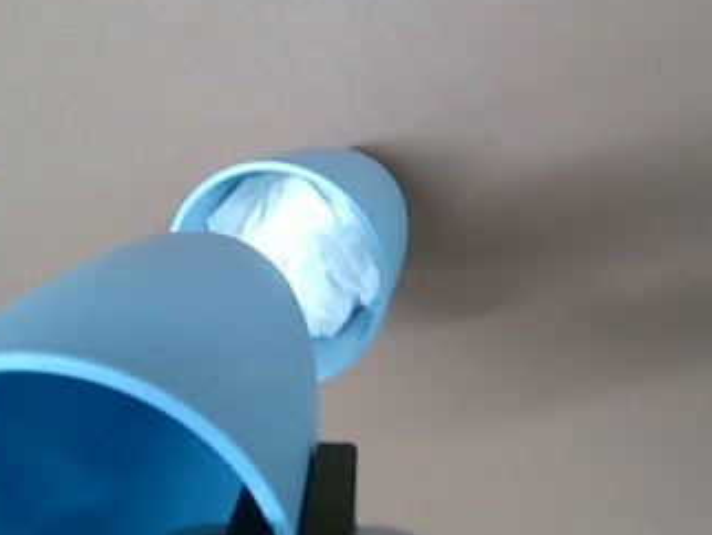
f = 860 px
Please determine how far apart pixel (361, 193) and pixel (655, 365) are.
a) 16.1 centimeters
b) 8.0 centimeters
a
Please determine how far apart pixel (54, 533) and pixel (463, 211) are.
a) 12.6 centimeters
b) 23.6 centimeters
b
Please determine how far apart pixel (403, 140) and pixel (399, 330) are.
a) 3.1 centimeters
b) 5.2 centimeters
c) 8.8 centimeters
c
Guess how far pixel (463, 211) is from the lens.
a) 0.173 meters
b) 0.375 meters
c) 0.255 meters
b
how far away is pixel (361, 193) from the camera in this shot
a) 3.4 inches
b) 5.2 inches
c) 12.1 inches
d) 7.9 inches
c
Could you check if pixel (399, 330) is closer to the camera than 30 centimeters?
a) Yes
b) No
b
